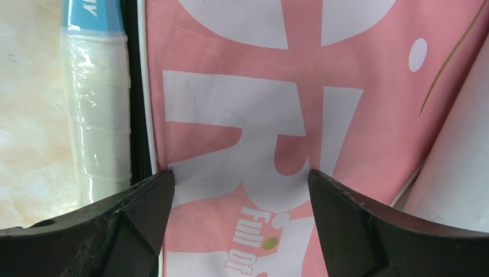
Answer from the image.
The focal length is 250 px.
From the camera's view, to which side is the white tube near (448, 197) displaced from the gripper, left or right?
right
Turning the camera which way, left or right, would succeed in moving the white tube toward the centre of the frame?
right
